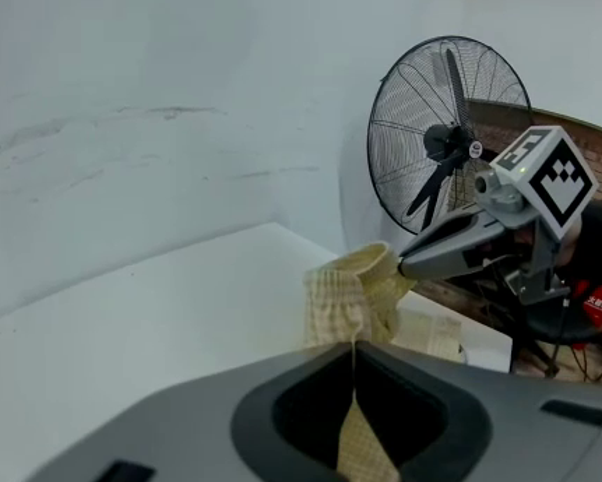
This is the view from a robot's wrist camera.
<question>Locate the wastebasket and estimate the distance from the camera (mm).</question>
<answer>I don't see any wastebasket in this image.</answer>
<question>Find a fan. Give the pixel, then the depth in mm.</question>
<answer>(447, 145), 612 mm</answer>
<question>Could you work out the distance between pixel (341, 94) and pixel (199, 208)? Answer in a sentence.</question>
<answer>They're about 586 mm apart.</answer>
